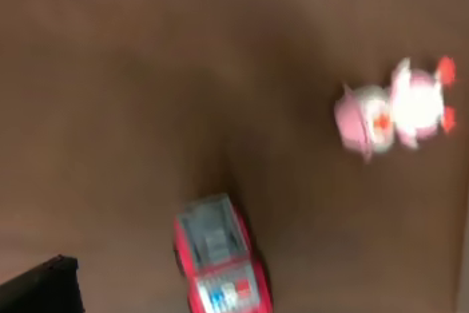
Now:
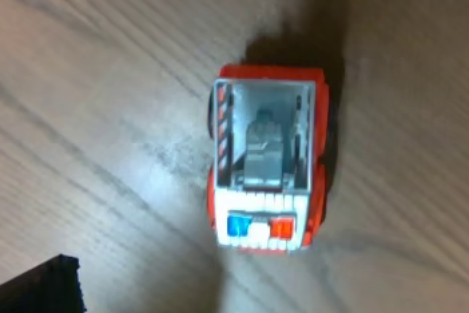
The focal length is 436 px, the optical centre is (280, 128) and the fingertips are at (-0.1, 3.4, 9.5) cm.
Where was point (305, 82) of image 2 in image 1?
[221, 196]
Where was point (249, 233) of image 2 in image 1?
[223, 293]
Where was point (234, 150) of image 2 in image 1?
[197, 245]
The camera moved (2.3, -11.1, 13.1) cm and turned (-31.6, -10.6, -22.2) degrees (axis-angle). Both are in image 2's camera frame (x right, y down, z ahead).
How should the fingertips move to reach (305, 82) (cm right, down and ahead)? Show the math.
Match in image 1: (221, 196)
Lens distortion: small
Corrected for the turn = (221, 196) rotated by (31.6, 10.6, 22.2) degrees = (328, -62)
Parallax in y = -62 - 82 = -144 px
Pixels from centre = -62 - 128 = -190 px
Depth = (focal length × move down - pixels from centre × move ahead) / parallax = (436 × (-11.1) - (-190) × 13.1) / (-144) = (-4839.6 - (-2489)) / (-144) = -2350.6 / (-144) = 16.3 cm
Right of the camera = (x - centre x) × depth / focal length = (305 - 280) × 16.3 / 436 = 0.9 cm
Down from the camera = (y - centre y) × depth / focal length = (82 - 128) × 16.3 / 436 = -1.7 cm
From the fingertips = (right, down, depth) - fingertips = (0.9, -1.7, 16.3) - (-0.1, 3.4, 9.5) = (1.0, -5.1, 6.8) cm
Between the fingers? no
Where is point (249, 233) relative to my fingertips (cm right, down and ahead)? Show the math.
Match in image 1: (223, 293)
Lens distortion: small
Corrected for the turn = (223, 293) rotated by (31.6, 10.6, 22.2) degrees = (295, 32)
Parallax in y = 32 - 233 = -201 px
Pixels from centre = 32 - 128 = -96 px
Depth = (focal length × move down - pixels from centre × move ahead) / parallax = (436 × (-11.1) - (-96) × 13.1) / (-201) = (-4839.6 - (-1257.6)) / (-201) = -3582 / (-201) = 17.8 cm
Right of the camera = (x - centre x) × depth / focal length = (249 - 280) × 17.8 / 436 = -1.3 cm
Down from the camera = (y - centre y) × depth / focal length = (233 - 128) × 17.8 / 436 = 4.3 cm
From the fingertips = (right, down, depth) - fingertips = (-1.3, 4.3, 17.8) - (-0.1, 3.4, 9.5) = (-1.2, 0.9, 8.3) cm
Between the fingers? no
